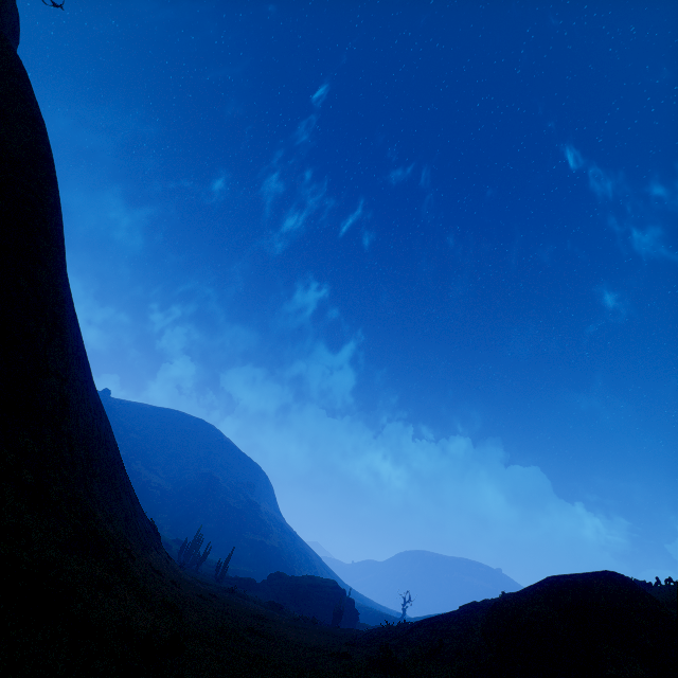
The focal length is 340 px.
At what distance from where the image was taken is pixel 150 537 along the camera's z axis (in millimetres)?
21609

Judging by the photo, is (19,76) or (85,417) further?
(85,417)

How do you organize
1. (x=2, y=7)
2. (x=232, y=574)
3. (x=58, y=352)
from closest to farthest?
(x=58, y=352) < (x=2, y=7) < (x=232, y=574)

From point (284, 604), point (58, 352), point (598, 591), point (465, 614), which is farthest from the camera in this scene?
point (284, 604)

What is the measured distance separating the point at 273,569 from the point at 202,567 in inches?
942

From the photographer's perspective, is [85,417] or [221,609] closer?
[221,609]

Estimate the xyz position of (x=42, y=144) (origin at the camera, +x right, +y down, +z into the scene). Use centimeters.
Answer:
(-920, -604, 1053)

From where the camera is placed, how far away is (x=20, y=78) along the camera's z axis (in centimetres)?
1044

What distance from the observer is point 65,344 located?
31.8 feet

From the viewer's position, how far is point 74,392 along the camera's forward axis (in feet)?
44.2

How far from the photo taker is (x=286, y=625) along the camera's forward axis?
56.8 ft

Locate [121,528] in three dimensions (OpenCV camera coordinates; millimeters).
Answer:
(-8649, 7513, 13469)

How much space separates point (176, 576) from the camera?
61.1ft

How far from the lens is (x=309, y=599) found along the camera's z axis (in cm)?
4619

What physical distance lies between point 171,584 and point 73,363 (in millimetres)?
9420

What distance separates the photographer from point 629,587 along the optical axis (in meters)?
6.67

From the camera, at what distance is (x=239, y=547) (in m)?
79.5

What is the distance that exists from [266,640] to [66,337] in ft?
35.3

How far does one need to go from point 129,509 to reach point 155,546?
13.9ft

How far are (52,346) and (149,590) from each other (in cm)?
614

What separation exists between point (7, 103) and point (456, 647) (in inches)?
796

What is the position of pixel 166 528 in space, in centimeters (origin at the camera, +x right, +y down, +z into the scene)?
(-3844, 4222, 7569)

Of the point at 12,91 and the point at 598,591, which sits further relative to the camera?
the point at 12,91
